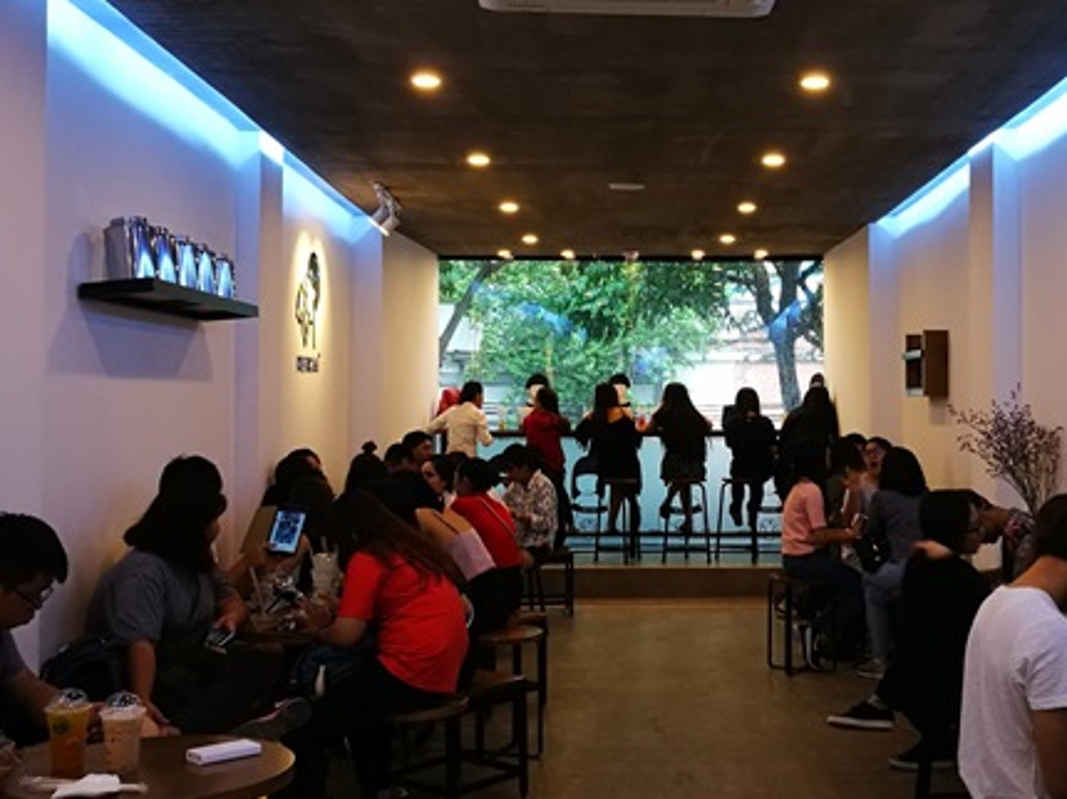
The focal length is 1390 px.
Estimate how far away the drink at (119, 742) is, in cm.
293.3
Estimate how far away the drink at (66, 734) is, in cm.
278.0
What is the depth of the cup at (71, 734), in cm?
278.0
